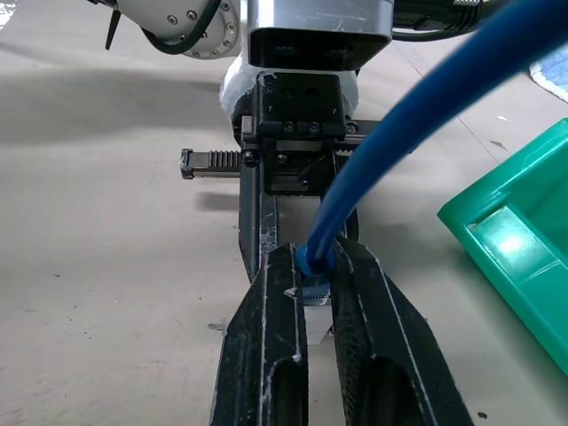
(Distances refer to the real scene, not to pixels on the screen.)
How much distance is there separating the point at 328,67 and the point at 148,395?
13.0 cm

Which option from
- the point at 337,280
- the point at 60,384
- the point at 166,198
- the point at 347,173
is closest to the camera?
the point at 347,173

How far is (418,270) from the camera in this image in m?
0.170

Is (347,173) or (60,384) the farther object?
(60,384)

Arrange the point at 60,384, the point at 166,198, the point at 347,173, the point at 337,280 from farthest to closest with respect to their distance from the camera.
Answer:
the point at 166,198 → the point at 60,384 → the point at 337,280 → the point at 347,173

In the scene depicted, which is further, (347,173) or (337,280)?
(337,280)

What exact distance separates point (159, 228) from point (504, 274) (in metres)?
0.155

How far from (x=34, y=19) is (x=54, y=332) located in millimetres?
279

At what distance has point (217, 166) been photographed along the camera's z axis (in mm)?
159

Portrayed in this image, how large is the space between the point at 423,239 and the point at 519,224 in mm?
44

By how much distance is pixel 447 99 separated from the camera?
0.042 m

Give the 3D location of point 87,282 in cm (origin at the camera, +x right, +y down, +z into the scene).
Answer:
(-7.8, 2.8, 14.2)

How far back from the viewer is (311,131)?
128 mm

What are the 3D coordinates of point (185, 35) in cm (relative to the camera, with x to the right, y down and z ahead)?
(-5.3, -10.0, 19.5)

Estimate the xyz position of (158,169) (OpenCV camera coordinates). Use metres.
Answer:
(-0.066, -0.024, 0.191)

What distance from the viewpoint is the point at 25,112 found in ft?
0.677

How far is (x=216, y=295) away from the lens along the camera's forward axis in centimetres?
14.6

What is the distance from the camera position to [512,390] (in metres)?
0.137

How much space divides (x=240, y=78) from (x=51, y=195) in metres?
0.109

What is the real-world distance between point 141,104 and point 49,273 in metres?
0.130

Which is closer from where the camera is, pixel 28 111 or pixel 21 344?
pixel 21 344

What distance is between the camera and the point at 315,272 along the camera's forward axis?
0.085 m

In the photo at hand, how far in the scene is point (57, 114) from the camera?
210mm
